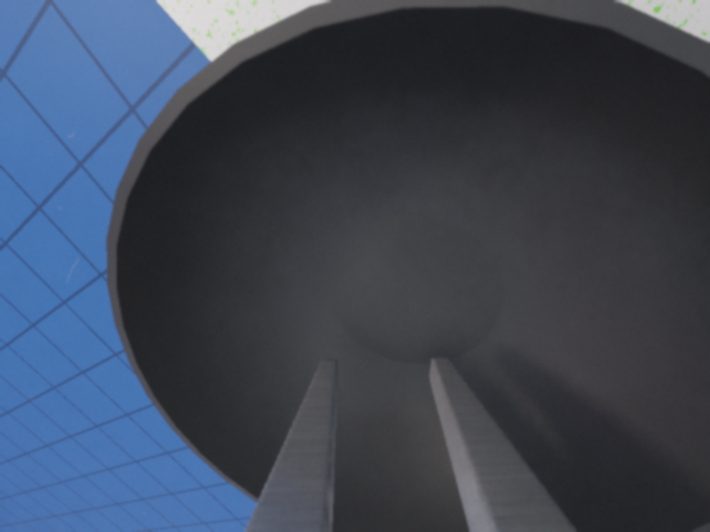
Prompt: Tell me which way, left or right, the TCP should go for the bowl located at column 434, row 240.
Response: right

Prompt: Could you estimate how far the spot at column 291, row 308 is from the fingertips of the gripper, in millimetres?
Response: 53

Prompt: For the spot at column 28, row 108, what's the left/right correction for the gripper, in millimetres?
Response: left 145

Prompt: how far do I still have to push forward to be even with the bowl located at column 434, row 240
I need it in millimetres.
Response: 31

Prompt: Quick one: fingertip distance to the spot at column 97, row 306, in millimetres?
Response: 172

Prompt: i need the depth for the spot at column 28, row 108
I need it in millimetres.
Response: 136

